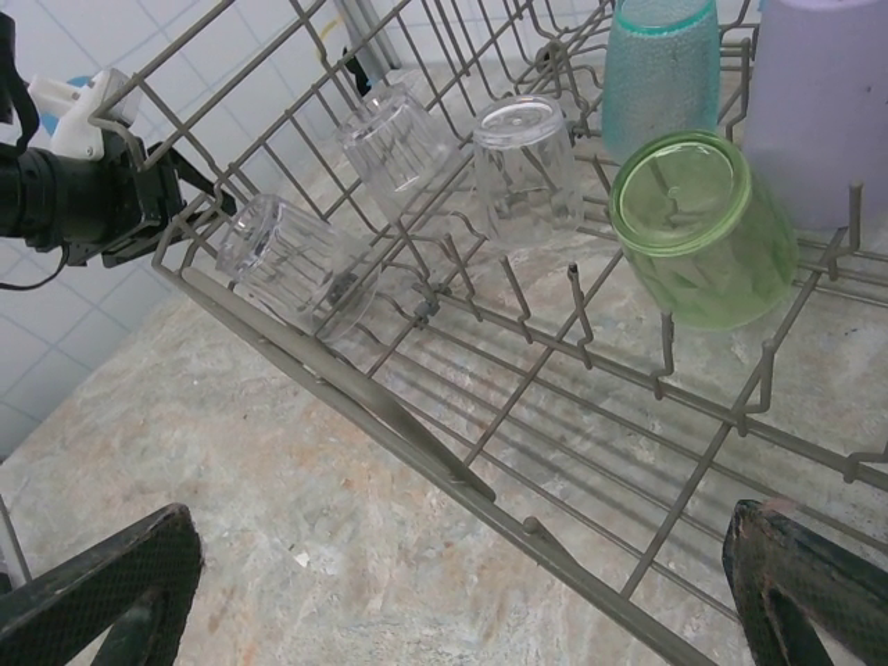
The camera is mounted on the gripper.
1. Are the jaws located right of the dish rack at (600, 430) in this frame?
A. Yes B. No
B
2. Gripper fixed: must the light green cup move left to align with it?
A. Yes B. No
A
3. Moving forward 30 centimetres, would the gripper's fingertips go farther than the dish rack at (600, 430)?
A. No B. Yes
B
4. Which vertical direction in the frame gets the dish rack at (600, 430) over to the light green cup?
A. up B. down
A
